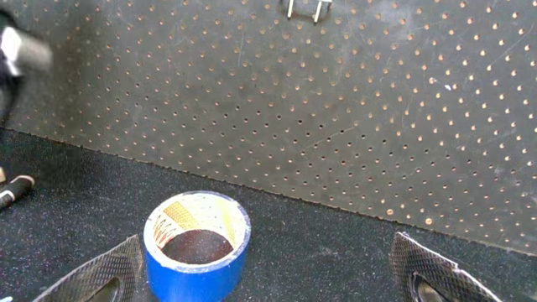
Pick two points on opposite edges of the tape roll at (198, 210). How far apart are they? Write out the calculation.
Physical span ~ 7.8 cm
Edge pixels: (145, 246), (247, 246)
Span in the image = 247 - 145 = 102 px
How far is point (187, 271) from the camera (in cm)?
19.6
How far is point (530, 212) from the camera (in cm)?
34.0
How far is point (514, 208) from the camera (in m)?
0.340
